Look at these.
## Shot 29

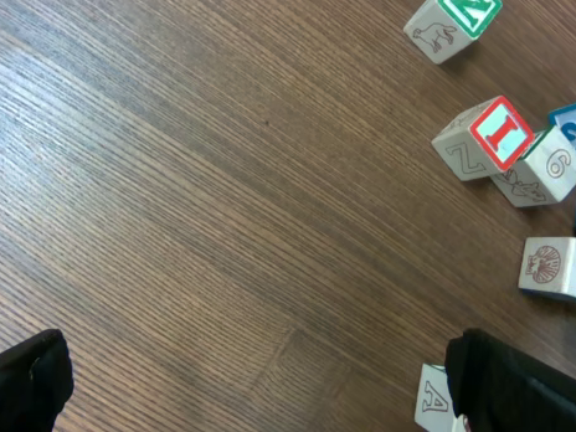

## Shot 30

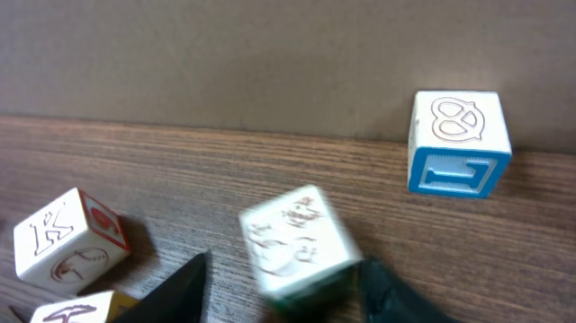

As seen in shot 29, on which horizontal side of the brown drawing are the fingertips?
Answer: Left.
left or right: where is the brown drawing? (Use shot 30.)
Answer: Left.
